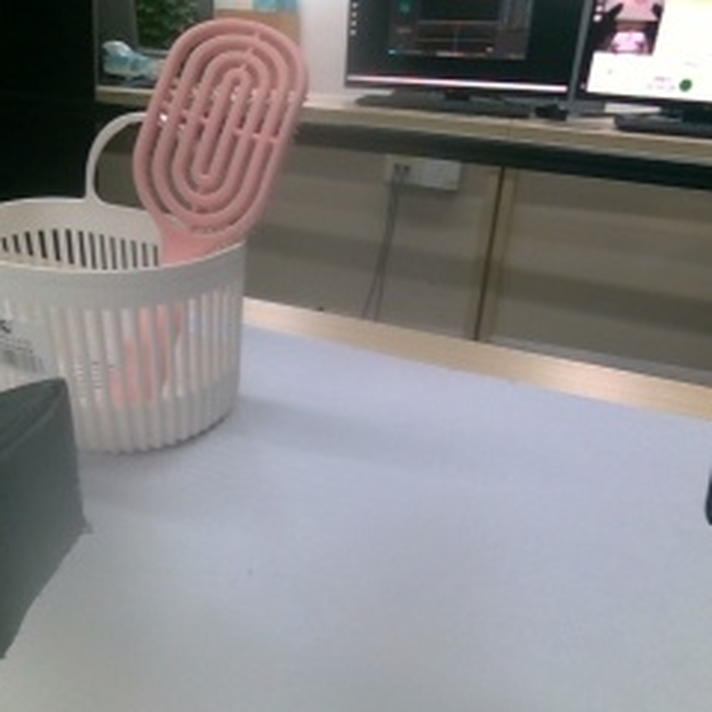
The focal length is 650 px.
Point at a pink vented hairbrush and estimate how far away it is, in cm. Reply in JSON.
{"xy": [232, 84], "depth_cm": 32.5}
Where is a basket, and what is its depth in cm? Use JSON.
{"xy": [105, 318], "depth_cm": 28.8}
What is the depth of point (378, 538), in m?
0.278
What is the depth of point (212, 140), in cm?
32.3
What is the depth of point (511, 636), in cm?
23.4
